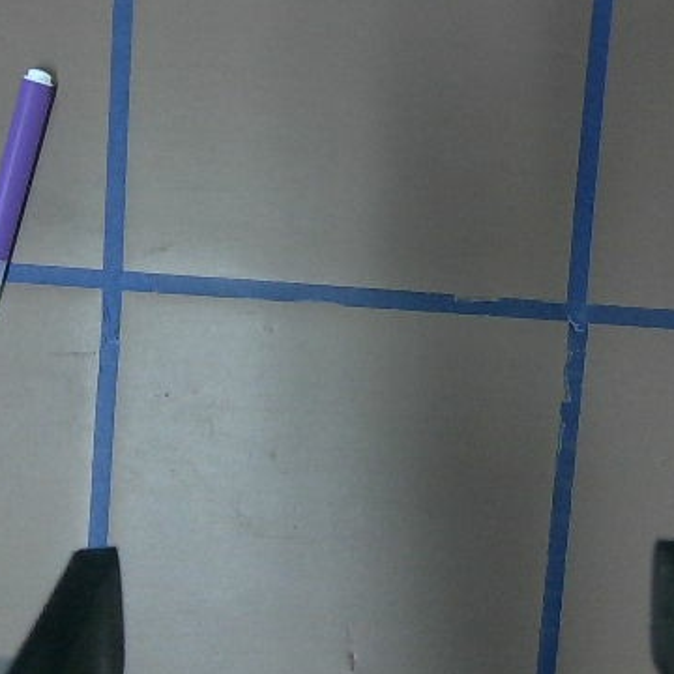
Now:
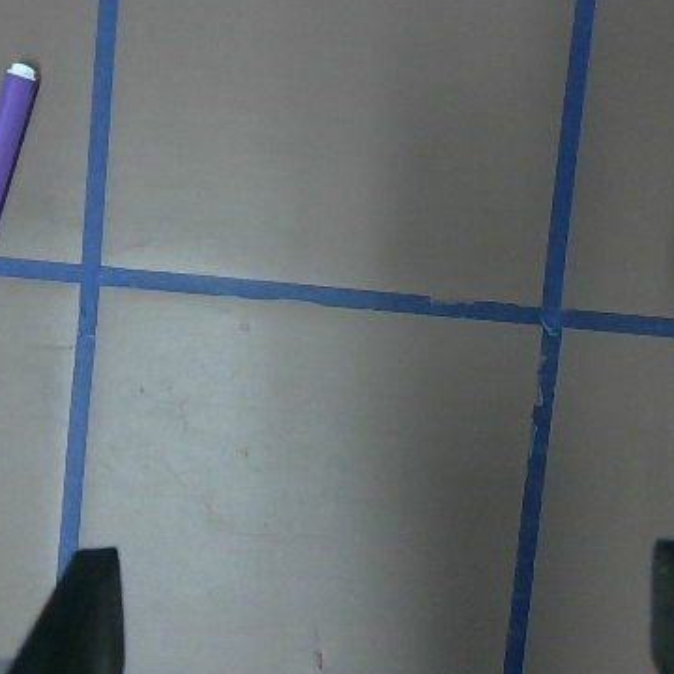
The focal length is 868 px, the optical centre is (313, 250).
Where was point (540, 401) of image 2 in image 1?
[567, 398]
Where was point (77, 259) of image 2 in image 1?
[99, 264]
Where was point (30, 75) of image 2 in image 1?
[47, 81]
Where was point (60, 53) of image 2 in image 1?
[77, 58]
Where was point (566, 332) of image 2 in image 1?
[592, 327]
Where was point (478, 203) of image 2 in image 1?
[500, 199]
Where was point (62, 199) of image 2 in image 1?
[82, 205]
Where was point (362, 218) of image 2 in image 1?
[383, 216]
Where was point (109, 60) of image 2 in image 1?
[126, 65]
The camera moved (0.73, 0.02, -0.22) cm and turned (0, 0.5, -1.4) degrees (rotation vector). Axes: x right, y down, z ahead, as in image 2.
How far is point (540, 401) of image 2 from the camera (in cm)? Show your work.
Match in image 1: (567, 398)
Lens distortion: small
With the camera's turn undone = (567, 398) rotated by (0, -0.5, 1.4) degrees = (555, 404)
Shift in x = 555 - 540 = 15 px
Pixels from centre = 555 - 313 = 242 px
Depth = (focal length × move right - pixels from centre × move ahead) / shift = (868 × 0.73 - 242 × (-0.22)) / 15 = (633.64 - (-53.24)) / 15 = 686.88 / 15 = 45.8 cm
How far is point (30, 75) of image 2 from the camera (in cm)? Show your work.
Match in image 1: (47, 81)
Lens distortion: small
With the camera's turn undone = (47, 81) rotated by (0, -0.5, 1.4) degrees = (43, 74)
Shift in x = 43 - 30 = 13 px
Pixels from centre = 43 - 313 = -270 px
Depth = (focal length × move right - pixels from centre × move ahead) / shift = (868 × 0.73 - (-270) × (-0.22)) / 13 = (633.64 - 59.4) / 13 = 574.24 / 13 = 44.2 cm
